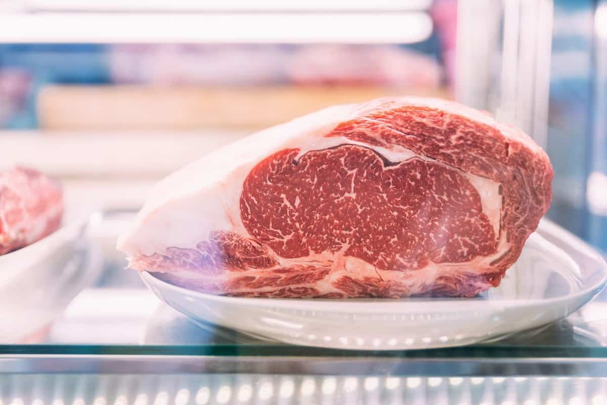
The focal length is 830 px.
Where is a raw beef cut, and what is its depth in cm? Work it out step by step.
Position in the image: (349, 207)
Endpoints: (118, 240), (549, 183)
Size in the image = sqrt((549 - 118)**2 + (240 - 183)**2) = 435 px
Actual size ~ 25.0 cm
Distance = focal length * actual size / size in the image = 830 * 25.0 / 435 = 47.7 cm
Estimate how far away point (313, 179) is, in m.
0.475
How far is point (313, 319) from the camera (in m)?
0.444
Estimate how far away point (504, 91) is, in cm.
64.9
